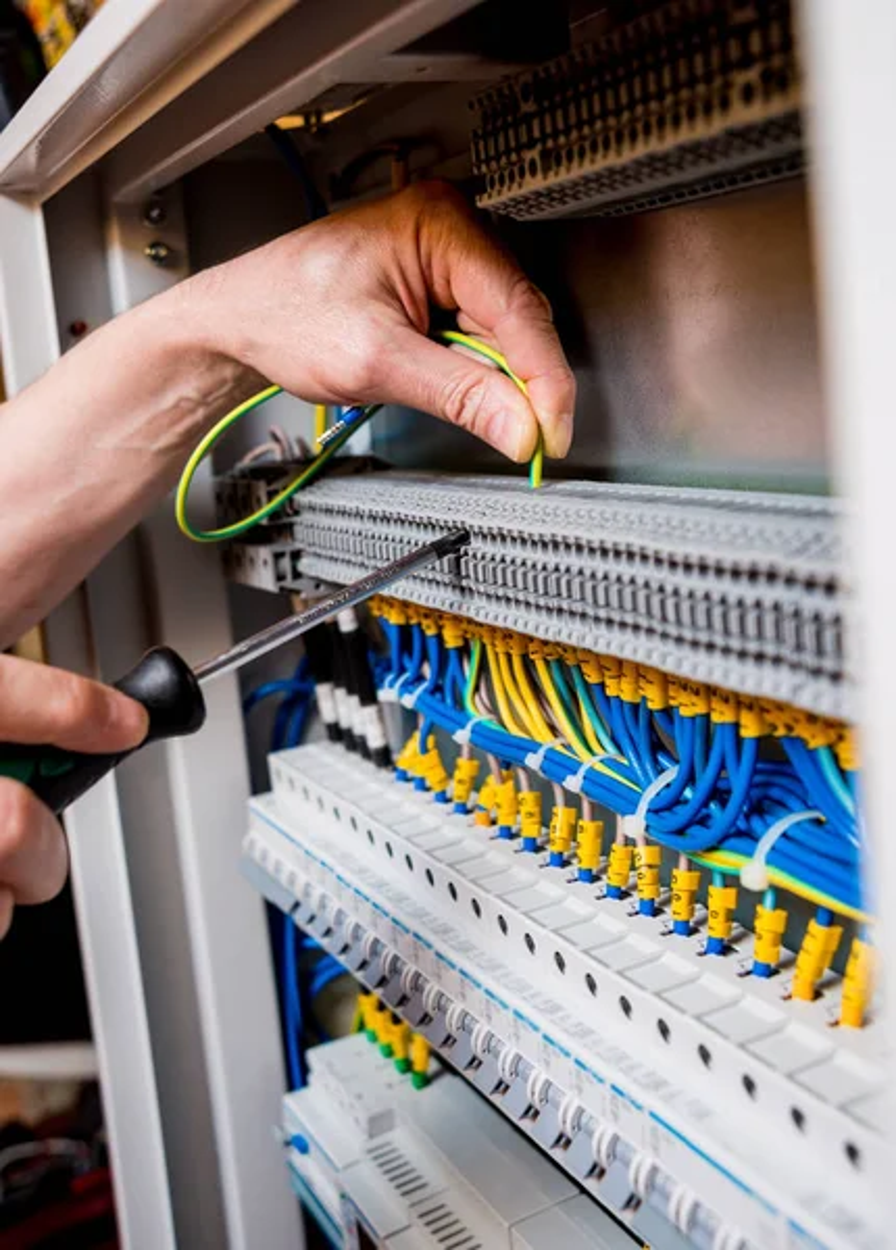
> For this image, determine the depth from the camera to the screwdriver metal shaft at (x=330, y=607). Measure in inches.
Around 28.6 inches
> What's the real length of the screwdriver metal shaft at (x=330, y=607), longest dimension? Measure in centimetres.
Around 12.1 centimetres
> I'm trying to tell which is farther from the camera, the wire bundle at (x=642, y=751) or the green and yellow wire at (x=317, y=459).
The green and yellow wire
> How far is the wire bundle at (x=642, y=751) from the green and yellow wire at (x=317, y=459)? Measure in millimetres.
Around 244 millimetres
